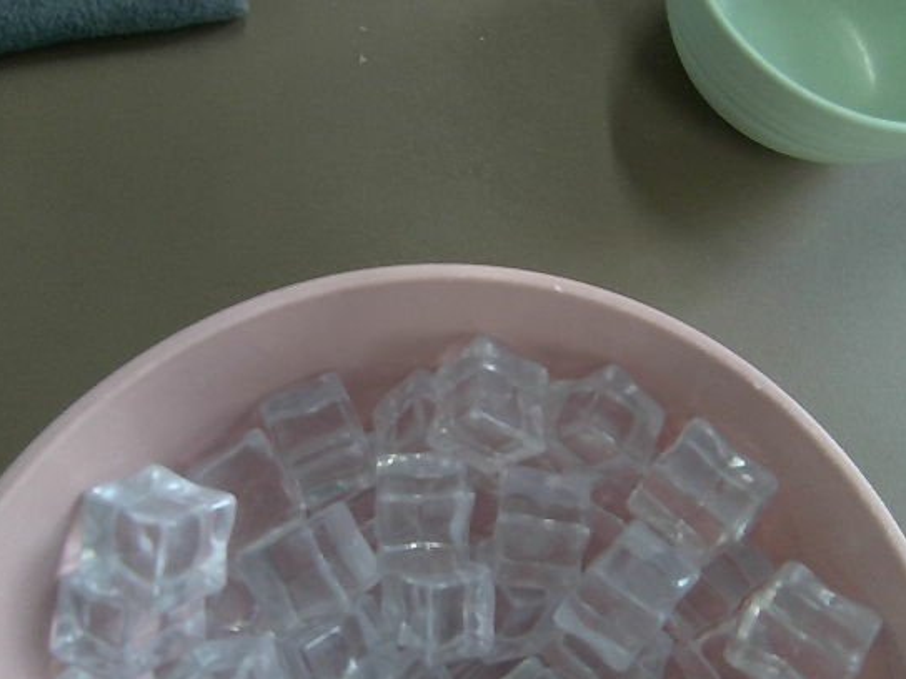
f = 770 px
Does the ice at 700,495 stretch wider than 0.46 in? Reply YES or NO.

YES

